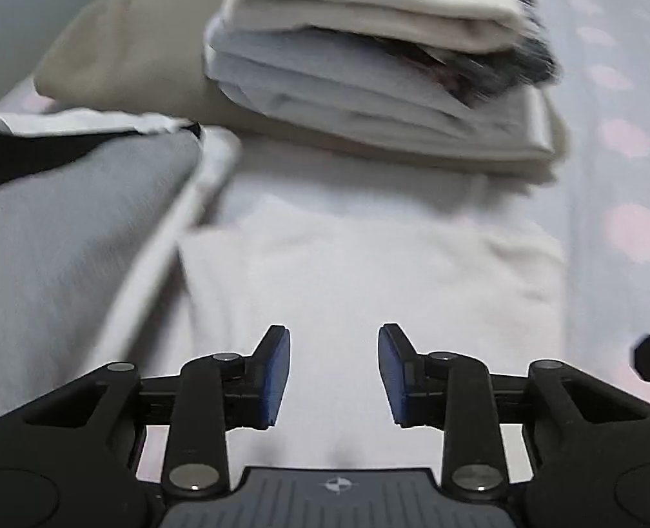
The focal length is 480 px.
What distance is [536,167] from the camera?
0.382 m

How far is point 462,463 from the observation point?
2.61 inches

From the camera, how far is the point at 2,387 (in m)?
0.179

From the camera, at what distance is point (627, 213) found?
386mm

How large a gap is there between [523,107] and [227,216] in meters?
0.258

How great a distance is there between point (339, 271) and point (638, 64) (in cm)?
62.9

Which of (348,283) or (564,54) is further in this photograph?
(564,54)

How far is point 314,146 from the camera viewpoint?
416mm

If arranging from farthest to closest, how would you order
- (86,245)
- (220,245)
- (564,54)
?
(564,54), (220,245), (86,245)

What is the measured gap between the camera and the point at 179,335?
0.905 feet

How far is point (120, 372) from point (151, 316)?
0.193 metres

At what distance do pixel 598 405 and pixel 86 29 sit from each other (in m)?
0.535

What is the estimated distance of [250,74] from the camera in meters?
0.353

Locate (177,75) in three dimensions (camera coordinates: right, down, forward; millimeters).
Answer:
(-134, -168, 397)

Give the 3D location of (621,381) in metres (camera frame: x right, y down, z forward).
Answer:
(0.209, 0.088, 0.291)

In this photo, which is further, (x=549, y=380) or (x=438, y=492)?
(x=549, y=380)

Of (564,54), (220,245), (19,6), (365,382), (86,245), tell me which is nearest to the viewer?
(86,245)

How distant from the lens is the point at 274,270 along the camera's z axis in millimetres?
305

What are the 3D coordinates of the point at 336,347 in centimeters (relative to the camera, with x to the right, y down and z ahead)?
(0.6, 4.8, 27.3)

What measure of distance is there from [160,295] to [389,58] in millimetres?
218

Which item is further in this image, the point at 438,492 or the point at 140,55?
the point at 140,55

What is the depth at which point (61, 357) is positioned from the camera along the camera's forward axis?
0.201 meters

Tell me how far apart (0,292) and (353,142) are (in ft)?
0.961
